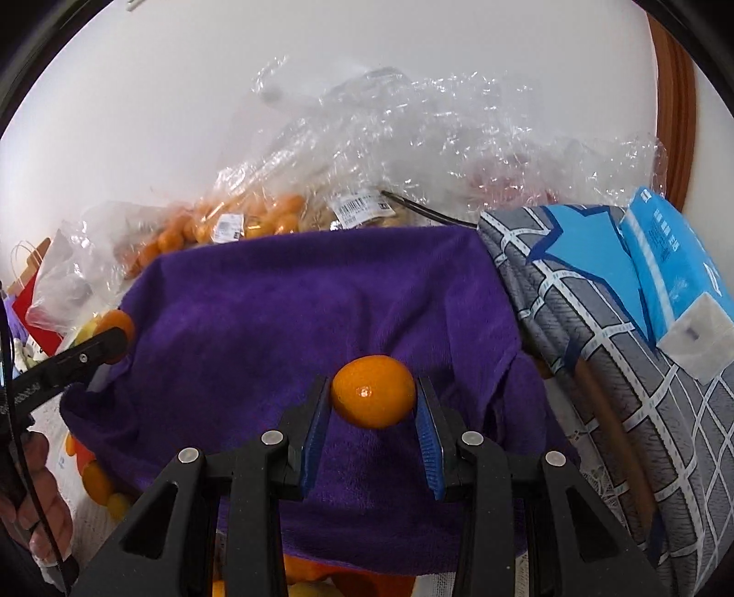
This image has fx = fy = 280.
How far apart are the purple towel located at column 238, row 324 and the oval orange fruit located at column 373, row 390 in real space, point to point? Looks like 14.4 cm.
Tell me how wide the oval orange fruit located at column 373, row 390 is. I'd say 3.4 cm.
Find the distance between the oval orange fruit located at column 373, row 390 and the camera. Around 10.6 cm.
